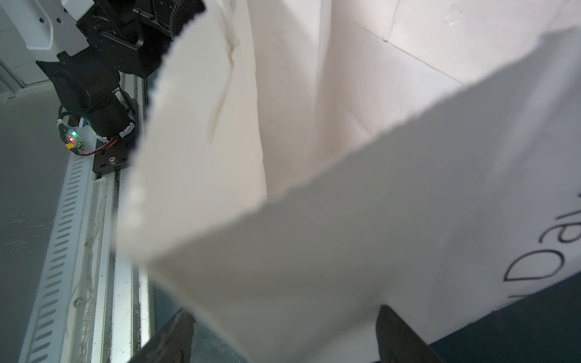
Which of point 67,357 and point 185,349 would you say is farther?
point 67,357

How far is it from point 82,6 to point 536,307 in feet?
1.857

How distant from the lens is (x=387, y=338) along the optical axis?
78mm

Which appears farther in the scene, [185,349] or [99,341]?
[99,341]

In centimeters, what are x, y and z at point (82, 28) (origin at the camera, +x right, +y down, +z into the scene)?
(-22.9, -15.7, 25.3)

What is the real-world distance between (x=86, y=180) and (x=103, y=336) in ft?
0.813

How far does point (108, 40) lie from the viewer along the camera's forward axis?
0.247 meters

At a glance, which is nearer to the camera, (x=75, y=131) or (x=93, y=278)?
(x=93, y=278)

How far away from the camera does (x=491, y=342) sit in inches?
9.57

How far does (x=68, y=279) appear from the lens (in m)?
0.281

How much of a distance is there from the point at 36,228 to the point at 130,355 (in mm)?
246

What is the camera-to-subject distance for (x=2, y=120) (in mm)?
486

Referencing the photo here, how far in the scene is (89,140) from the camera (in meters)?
0.420

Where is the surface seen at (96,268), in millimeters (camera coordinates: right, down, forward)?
(-247, 104, 289)

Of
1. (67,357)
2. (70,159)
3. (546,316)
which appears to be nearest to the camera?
(67,357)

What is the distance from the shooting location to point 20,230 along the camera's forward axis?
0.326m

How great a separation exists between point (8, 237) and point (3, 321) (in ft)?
0.400

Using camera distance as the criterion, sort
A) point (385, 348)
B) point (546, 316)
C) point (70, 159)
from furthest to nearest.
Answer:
1. point (70, 159)
2. point (546, 316)
3. point (385, 348)

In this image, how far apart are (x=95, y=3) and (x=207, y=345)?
0.348 metres

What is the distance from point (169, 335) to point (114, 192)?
370 millimetres

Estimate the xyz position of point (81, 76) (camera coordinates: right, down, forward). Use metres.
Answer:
(-0.302, -0.141, 0.331)

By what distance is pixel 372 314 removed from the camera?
0.107 meters

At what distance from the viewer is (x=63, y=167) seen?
15.63 inches
